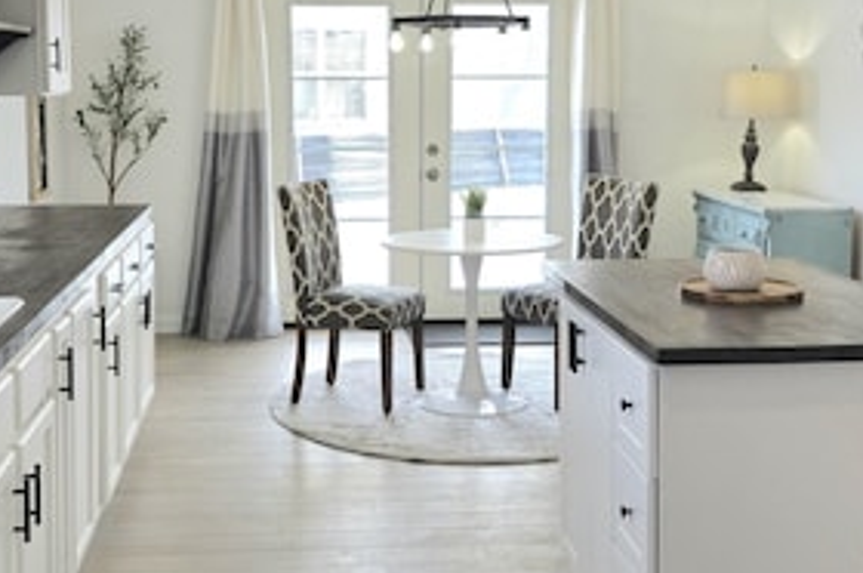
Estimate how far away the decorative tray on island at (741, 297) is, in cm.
297.9
